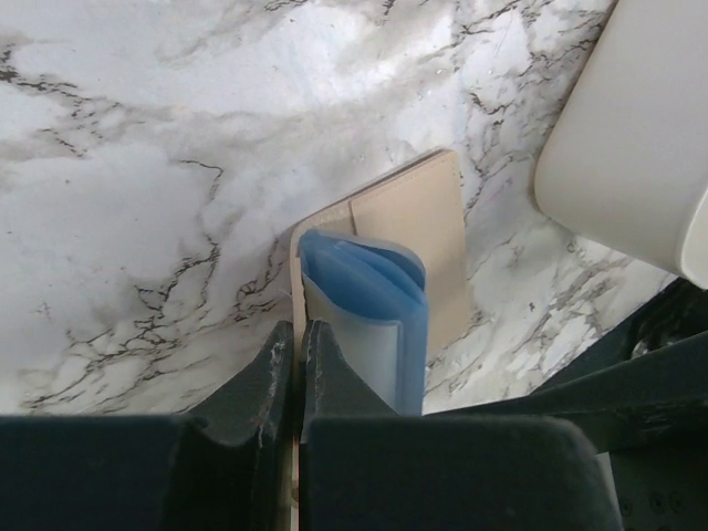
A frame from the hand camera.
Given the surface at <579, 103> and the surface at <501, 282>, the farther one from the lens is the surface at <501, 282>.
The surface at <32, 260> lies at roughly 0.13 m from the camera.
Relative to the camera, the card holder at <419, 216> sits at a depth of 0.22 m.
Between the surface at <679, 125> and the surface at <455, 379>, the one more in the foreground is the surface at <679, 125>.
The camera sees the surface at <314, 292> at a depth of 0.15 m.
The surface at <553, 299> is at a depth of 0.34 m.
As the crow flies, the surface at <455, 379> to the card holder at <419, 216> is 0.13 m.
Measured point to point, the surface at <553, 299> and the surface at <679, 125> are 0.16 m apart.
